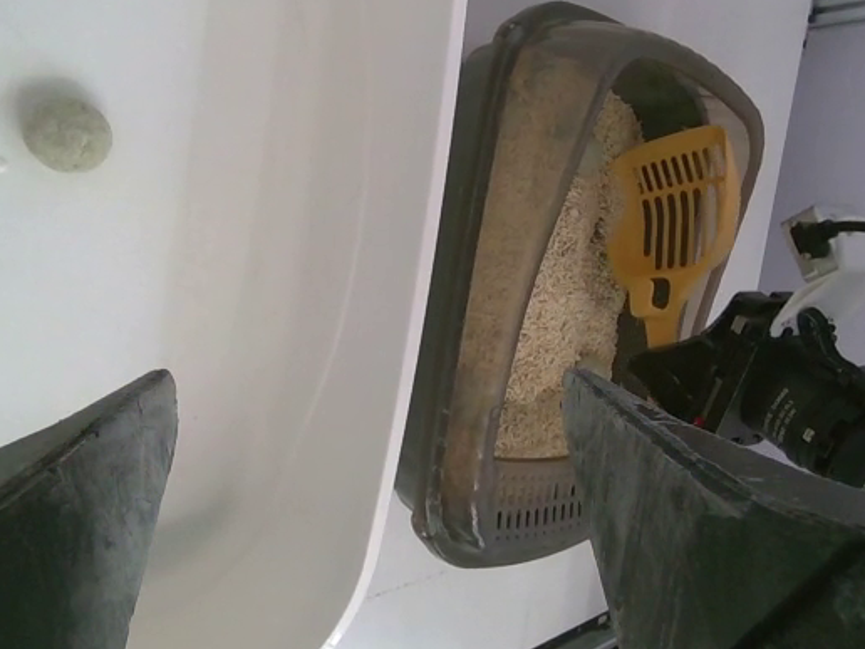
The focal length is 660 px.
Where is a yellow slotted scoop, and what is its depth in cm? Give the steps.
Position in the image: (679, 181)
Edge pixels: (613, 233), (733, 238)
Size in pixels = √((733 − 613)² + (238 − 233)²) = 120 px
Real size ≈ 8.7 cm
Distance = focal length × real size / size in pixels = 660 × 8.7 / 120 = 47.8 cm
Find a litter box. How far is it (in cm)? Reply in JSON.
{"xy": [485, 508], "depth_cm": 37.9}
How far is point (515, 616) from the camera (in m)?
0.566
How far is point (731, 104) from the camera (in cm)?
42.0
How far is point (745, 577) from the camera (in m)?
0.075
